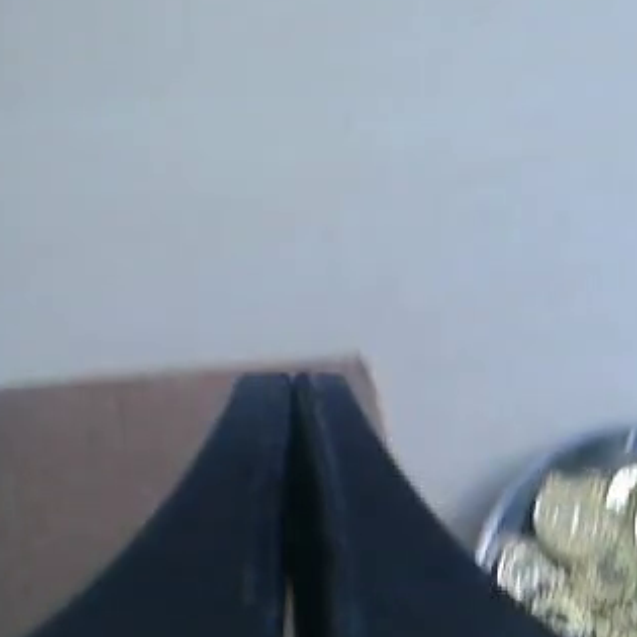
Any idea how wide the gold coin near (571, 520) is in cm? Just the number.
3.9

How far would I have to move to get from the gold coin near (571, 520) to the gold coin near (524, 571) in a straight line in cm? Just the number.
3.1

